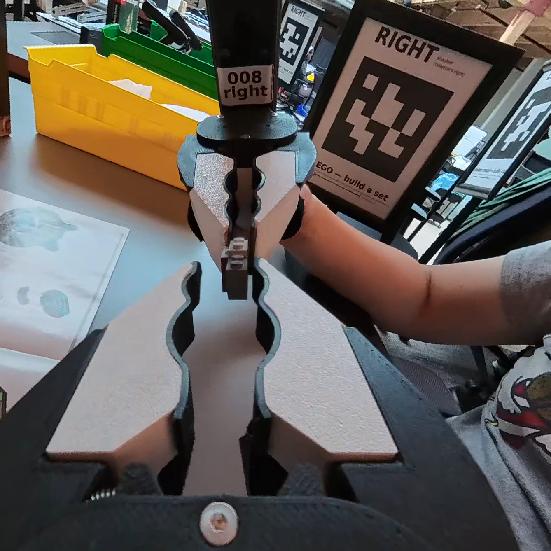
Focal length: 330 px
In three-dimensional space, how far apart are the spot at pixel (33, 402) and the yellow bin @ (111, 111)?
(A) 47.0 cm (B) 90.0 cm (C) 172.6 cm
(A) 47.0 cm
In three-dimensional space, how far apart are the spot at pixel (176, 452) and the spot at pixel (75, 283)?
(A) 11.1 cm (B) 24.3 cm (C) 53.1 cm
(B) 24.3 cm
In three-dimensional space, how far apart are the spot at pixel (58, 549) and the spot at pixel (496, 522)?
(A) 13.6 cm (B) 6.8 cm
(B) 6.8 cm
In three-dimensional space, how far apart are the spot at pixel (29, 176) and the spot at pixel (391, 354)?
(A) 246.9 cm (B) 171.8 cm
(B) 171.8 cm
